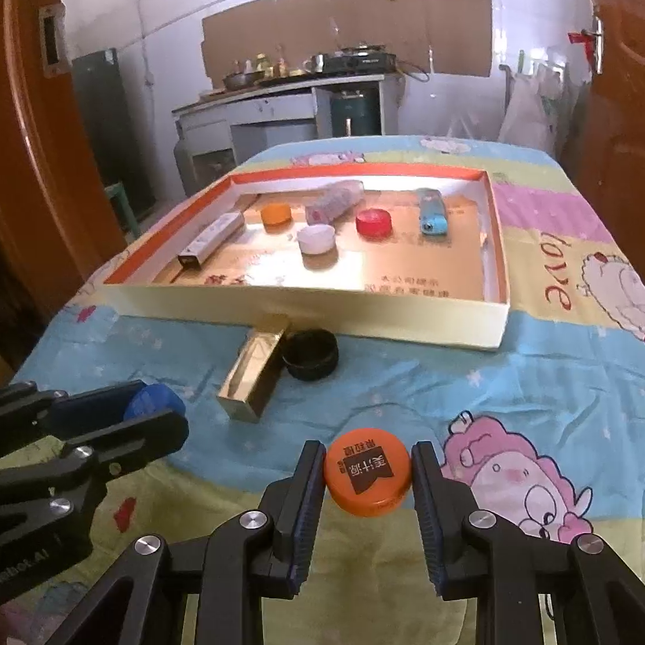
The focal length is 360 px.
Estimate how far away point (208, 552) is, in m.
0.065
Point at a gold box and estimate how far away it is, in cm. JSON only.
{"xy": [257, 376], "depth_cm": 17.0}
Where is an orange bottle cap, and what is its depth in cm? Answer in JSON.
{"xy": [368, 478], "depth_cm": 11.0}
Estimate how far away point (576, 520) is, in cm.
12.3
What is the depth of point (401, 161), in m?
0.439
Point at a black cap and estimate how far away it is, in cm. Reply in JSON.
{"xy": [312, 354], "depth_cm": 19.1}
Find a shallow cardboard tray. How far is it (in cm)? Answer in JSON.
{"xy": [319, 315], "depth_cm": 20.0}
